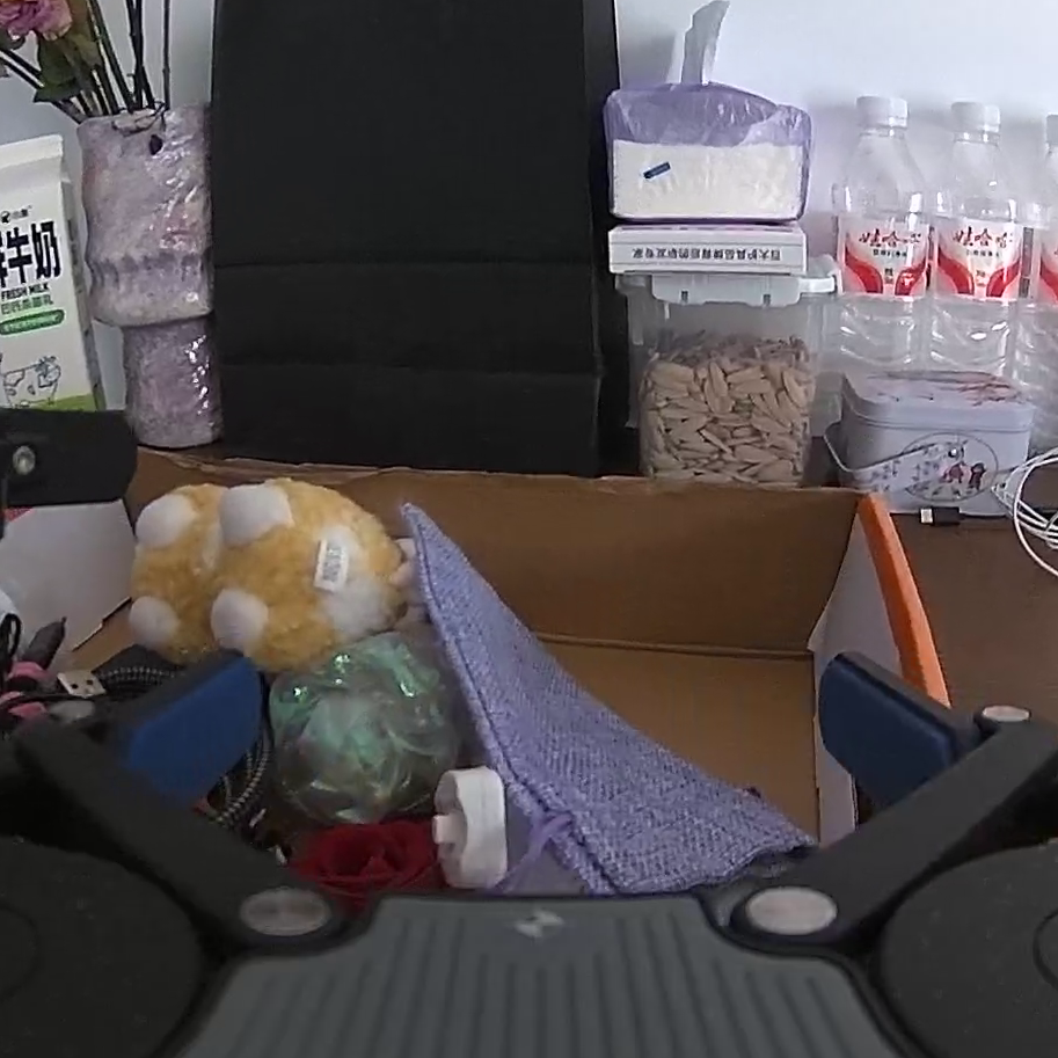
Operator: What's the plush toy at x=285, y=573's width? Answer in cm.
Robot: 5.1 cm
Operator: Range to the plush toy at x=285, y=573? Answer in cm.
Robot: 21.7 cm
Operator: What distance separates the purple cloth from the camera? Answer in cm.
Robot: 17.9 cm
